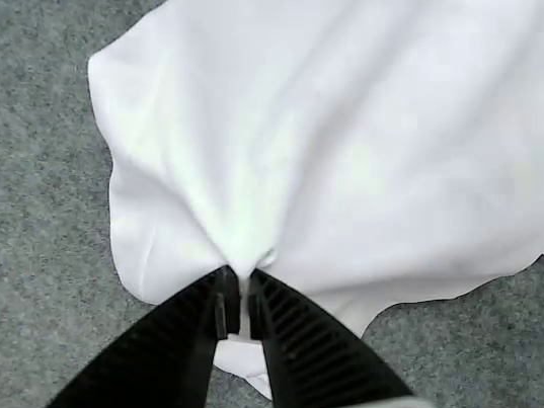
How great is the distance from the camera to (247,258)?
141 mm

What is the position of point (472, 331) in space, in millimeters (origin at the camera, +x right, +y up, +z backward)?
(107, -68, -249)

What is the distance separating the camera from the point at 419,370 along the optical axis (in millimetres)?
252

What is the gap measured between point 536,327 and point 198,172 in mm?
209

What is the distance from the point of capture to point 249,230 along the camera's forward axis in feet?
0.469

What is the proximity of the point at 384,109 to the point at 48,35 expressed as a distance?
160 mm

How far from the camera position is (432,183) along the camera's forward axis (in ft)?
0.534

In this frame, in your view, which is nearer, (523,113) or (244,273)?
(244,273)

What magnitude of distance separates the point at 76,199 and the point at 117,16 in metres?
0.089

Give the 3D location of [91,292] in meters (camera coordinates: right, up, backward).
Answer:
(-0.091, -0.044, -0.230)

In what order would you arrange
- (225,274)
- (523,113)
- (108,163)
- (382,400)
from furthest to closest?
(108,163), (523,113), (225,274), (382,400)

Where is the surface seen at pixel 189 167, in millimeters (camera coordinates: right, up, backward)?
(-26, 12, -145)

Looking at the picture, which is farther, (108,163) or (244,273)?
(108,163)

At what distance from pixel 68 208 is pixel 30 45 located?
7.8cm

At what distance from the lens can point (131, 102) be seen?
0.155m

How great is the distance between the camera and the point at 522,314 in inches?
9.78

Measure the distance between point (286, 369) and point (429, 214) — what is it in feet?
0.305

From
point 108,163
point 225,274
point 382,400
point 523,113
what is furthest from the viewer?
point 108,163

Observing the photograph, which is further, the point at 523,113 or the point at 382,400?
the point at 523,113

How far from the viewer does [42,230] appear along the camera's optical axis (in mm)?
225

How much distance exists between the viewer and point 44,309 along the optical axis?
23.1cm

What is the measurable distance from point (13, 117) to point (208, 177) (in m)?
0.130

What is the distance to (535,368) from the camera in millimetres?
254
